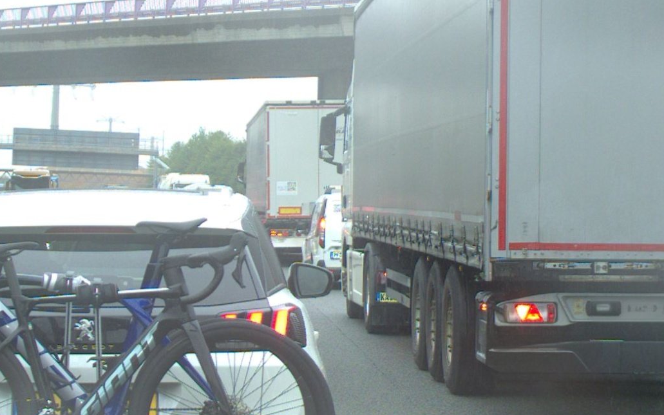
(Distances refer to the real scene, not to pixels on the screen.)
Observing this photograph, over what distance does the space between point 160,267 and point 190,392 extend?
16.8 inches

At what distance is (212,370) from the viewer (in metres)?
7.61

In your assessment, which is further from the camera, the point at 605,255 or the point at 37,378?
the point at 605,255

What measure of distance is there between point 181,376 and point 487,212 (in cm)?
781

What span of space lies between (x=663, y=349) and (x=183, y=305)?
45.1 feet

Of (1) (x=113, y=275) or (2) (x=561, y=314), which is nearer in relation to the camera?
(1) (x=113, y=275)

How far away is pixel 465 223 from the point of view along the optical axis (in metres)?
17.6

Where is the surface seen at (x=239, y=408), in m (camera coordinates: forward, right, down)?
(7.25, -0.31, 0.66)

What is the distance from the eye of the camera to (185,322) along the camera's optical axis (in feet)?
23.2

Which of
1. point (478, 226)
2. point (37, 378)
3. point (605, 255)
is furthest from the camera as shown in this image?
point (478, 226)

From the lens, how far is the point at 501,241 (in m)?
15.2

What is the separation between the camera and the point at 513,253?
14.4 m

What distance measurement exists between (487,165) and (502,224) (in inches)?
16.4

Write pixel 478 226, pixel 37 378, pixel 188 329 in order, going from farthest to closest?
1. pixel 478 226
2. pixel 37 378
3. pixel 188 329

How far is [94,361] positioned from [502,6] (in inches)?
314

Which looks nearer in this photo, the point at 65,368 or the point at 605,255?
the point at 65,368

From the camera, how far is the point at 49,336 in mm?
7235

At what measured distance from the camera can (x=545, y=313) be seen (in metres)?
14.7

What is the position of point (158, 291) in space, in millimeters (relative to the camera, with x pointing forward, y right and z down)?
(7312, -574, 277)

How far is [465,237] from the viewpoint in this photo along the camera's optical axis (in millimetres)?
17577

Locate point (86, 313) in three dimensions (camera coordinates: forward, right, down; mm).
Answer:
(7121, -794, 341)

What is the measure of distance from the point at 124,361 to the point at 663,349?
43.5 ft

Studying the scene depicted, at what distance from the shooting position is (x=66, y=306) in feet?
23.7
